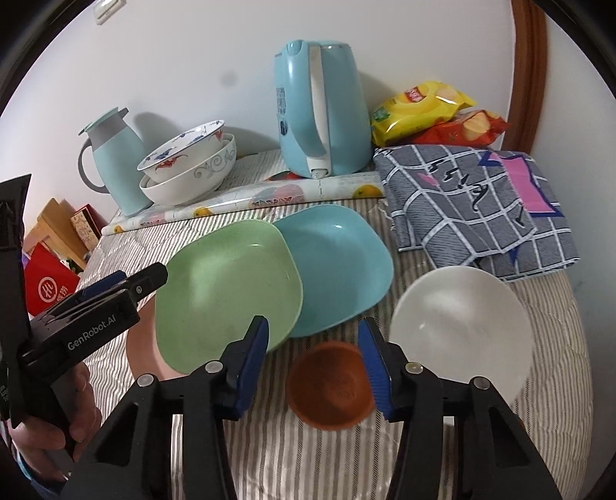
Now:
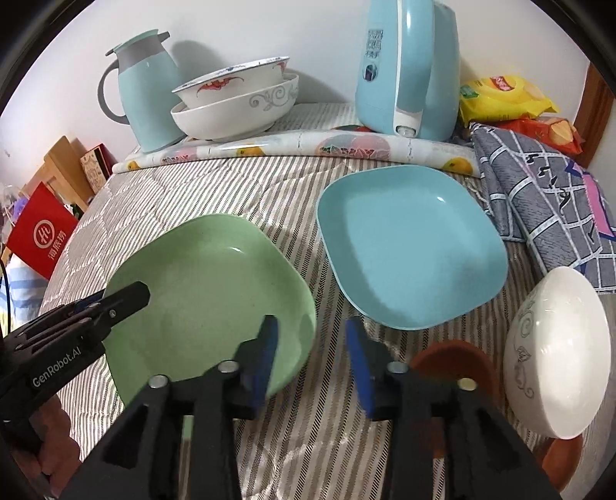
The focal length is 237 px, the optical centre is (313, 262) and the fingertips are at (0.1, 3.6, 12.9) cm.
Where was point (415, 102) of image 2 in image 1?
[316, 149]
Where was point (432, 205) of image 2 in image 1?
[335, 233]
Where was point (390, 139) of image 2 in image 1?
[303, 184]
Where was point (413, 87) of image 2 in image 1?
[308, 138]
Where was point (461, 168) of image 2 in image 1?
[369, 193]
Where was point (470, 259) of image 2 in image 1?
[364, 273]
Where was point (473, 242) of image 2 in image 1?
[367, 257]
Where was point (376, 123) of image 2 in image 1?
[297, 169]
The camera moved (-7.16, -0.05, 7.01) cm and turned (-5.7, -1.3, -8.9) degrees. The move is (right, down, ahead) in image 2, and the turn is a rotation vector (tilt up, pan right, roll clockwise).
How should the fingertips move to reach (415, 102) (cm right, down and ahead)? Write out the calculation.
In image 1: (316, 149)
Lens distortion: too large to triangulate
Depth by eye ~ 18.5 cm
Right of the camera ~ 10.3 cm
Down from the camera ~ -16.3 cm
From the fingertips = (right, down, depth) - fingertips = (10.3, -16.3, 18.5) - (0.1, 3.6, 12.9) = (10.2, -19.9, 5.6) cm
Is that point where the fingertips would close? no
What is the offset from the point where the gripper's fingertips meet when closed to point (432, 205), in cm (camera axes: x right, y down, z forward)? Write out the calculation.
In image 1: (335, 233)
Lens distortion: too large to triangulate
Depth by eye ~ 19.5 cm
Right of the camera ~ 10.9 cm
Down from the camera ~ -5.3 cm
From the fingertips = (right, down, depth) - fingertips = (10.9, -5.3, 19.5) - (0.1, 3.6, 12.9) = (10.8, -8.9, 6.6) cm
Is that point where the fingertips would close? no
